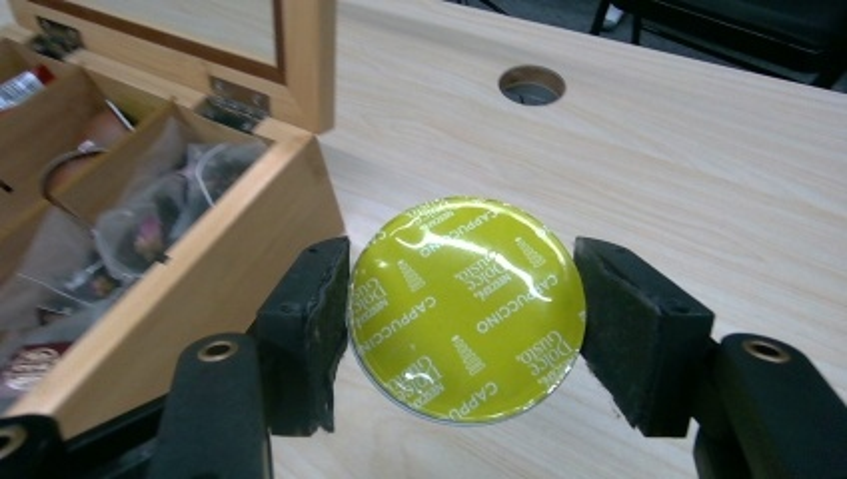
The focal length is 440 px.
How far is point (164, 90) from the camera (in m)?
0.217
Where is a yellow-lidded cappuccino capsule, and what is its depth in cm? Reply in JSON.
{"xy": [466, 312], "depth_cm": 8.2}
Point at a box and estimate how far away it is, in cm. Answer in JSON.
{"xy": [180, 82], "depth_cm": 22.2}
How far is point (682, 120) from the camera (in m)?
0.299
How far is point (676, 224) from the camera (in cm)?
24.9
